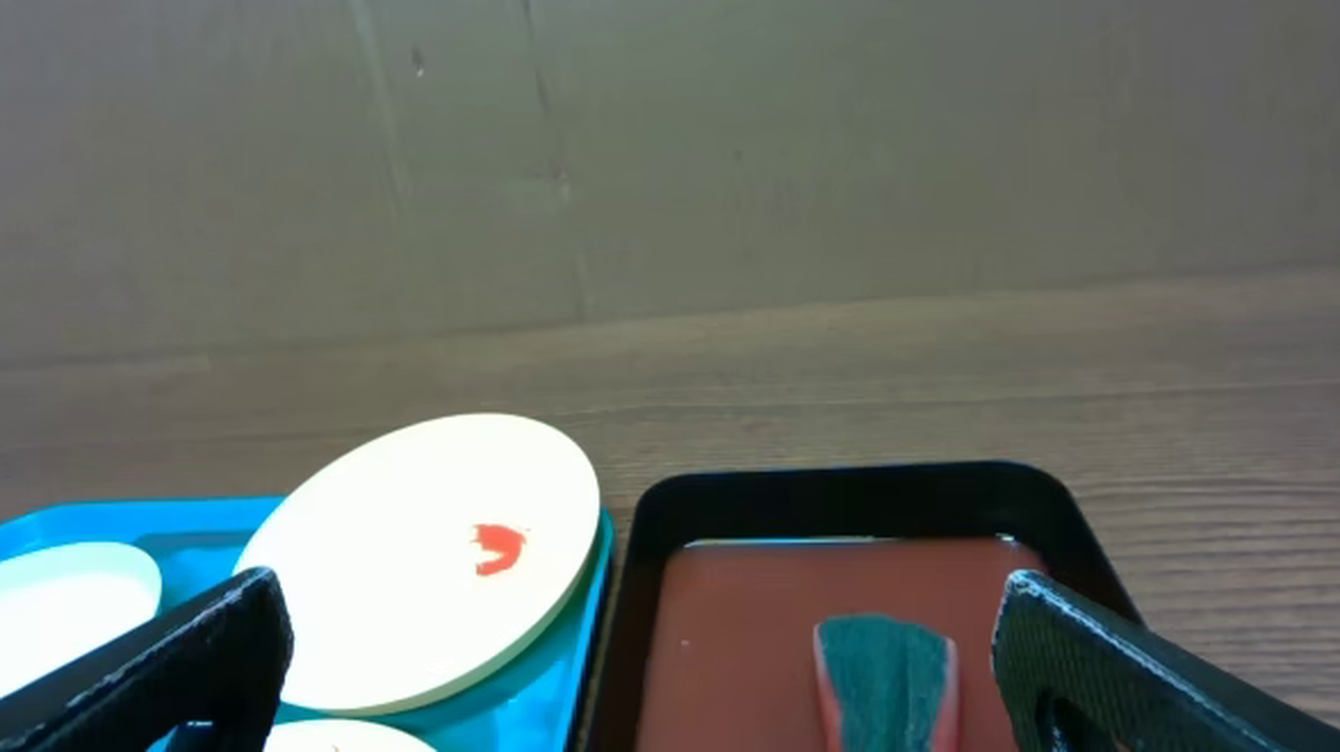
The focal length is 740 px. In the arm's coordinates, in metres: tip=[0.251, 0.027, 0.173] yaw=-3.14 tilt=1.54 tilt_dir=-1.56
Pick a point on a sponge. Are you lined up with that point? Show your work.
Sponge: at (885, 659)
Going straight down, the gripper lands: below the picture
Offset right in the picture ~ 0.064 m
Offset up in the picture ~ 0.117 m
Picture right, in the arm's axes = (cos(yaw), sin(yaw)) = (cos(-3.14), sin(-3.14)) = (-1.000, -0.002)
Picture up, in the arm's axes = (-sin(yaw), cos(yaw)) = (0.002, -1.000)
Move = offset right * picture right + offset up * picture up = 0.064 * (-1.000, -0.002) + 0.117 * (0.002, -1.000) = (-0.064, -0.117) m
New position = tip + move = (0.251, 0.027) + (-0.064, -0.117) = (0.187, -0.090) m
Distance to move = sqrt((-0.064)**2 + (-0.117)**2) = 0.133 m
Lined up (within 0.02 m)? 0.133 >= 0.02, so no
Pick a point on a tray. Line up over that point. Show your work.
Tray: at (511, 716)
Going straight down, the gripper lands: below the picture
Offset right in the picture ~ -0.081 m
Offset up in the picture ~ 0.129 m
Picture right, in the arm's axes = (cos(yaw), sin(yaw)) = (cos(-3.14), sin(-3.14)) = (-1.000, -0.002)
Picture up, in the arm's axes = (-sin(yaw), cos(yaw)) = (0.002, -1.000)
Move = offset right * picture right + offset up * picture up = -0.081 * (-1.000, -0.002) + 0.129 * (0.002, -1.000) = (0.081, -0.129) m
New position = tip + move = (0.251, 0.027) + (0.081, -0.129) = (0.332, -0.102) m
Distance to move = sqrt(0.081**2 + (-0.129)**2) = 0.152 m
Lined up before moving (within 0.02 m)? 0.152 >= 0.02, so no
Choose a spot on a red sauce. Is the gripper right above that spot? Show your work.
Red sauce: at (748, 593)
Going straight down, the gripper lands: below the picture
Offset right in the picture ~ 0.021 m
Offset up in the picture ~ 0.180 m
Picture right, in the arm's axes = (cos(yaw), sin(yaw)) = (cos(-3.14), sin(-3.14)) = (-1.000, -0.002)
Picture up, in the arm's axes = (-sin(yaw), cos(yaw)) = (0.002, -1.000)
Move = offset right * picture right + offset up * picture up = 0.021 * (-1.000, -0.002) + 0.180 * (0.002, -1.000) = (-0.021, -0.180) m
New position = tip + move = (0.251, 0.027) + (-0.021, -0.180) = (0.230, -0.153) m
Distance to move = sqrt((-0.021)**2 + (-0.180)**2) = 0.181 m
Lined up (within 0.02 m)? 0.181 >= 0.02, so no
